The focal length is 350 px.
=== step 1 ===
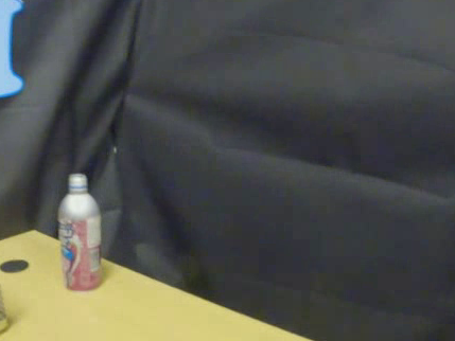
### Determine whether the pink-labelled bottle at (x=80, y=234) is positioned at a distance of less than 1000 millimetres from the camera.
yep

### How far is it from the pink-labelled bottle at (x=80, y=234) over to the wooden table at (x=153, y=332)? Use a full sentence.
The segment joining the pink-labelled bottle at (x=80, y=234) and the wooden table at (x=153, y=332) has a length of 197 millimetres.

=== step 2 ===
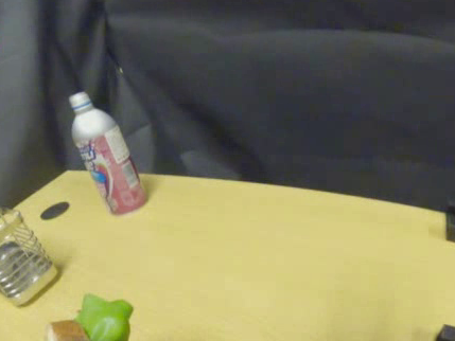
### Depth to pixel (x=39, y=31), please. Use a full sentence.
Pixel (x=39, y=31) has a depth from the camera of 693 millimetres.

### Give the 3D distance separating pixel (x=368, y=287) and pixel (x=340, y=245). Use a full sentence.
The distance of pixel (x=368, y=287) from pixel (x=340, y=245) is about 75 millimetres.

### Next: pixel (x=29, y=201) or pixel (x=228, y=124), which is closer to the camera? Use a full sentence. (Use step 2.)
For pixel (x=29, y=201) versus pixel (x=228, y=124), closer to the camera is pixel (x=29, y=201).

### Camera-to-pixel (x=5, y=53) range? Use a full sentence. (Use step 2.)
Looking through the camera, pixel (x=5, y=53) is about 630 millimetres away.

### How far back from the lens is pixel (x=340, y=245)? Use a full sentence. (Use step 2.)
Seen from the camera, pixel (x=340, y=245) lies at a depth of 367 millimetres.

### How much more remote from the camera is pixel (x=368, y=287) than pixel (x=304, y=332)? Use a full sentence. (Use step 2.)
The camera's distance to pixel (x=368, y=287) is greater than its distance to pixel (x=304, y=332) by 44 millimetres.

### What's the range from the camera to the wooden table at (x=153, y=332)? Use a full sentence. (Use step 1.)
The wooden table at (x=153, y=332) has a depth from the camera of 403 millimetres.

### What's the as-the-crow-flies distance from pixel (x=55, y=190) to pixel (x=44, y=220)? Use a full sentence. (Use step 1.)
Measured point to point, pixel (x=55, y=190) and pixel (x=44, y=220) are 98 millimetres apart.

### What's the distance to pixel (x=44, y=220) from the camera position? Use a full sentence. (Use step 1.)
The camera sees pixel (x=44, y=220) at a depth of 784 millimetres.

